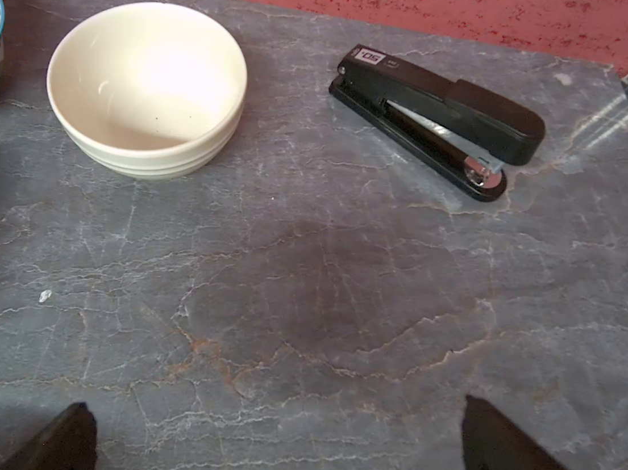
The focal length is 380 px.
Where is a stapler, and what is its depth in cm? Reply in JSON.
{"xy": [462, 127], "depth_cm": 26.2}
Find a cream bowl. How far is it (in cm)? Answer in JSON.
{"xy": [148, 73], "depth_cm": 27.1}
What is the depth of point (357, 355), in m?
0.226
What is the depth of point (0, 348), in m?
0.207
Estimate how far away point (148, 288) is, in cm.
23.0
